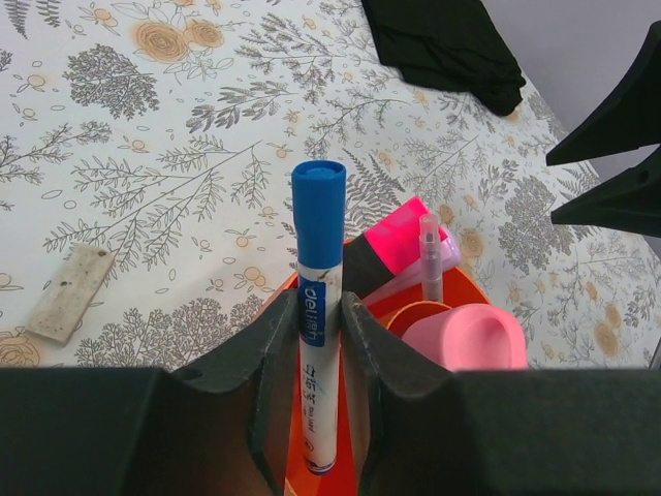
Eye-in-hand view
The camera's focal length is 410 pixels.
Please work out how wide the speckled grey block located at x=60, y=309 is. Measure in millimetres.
22 millimetres

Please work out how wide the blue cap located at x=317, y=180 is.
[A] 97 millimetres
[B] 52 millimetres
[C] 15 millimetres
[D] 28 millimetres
C

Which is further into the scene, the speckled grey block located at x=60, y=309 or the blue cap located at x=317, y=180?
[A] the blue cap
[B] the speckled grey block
B

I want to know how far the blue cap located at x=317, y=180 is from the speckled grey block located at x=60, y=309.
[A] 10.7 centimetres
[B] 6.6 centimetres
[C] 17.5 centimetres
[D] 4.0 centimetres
C

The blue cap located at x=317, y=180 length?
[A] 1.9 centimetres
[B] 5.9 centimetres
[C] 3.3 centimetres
C

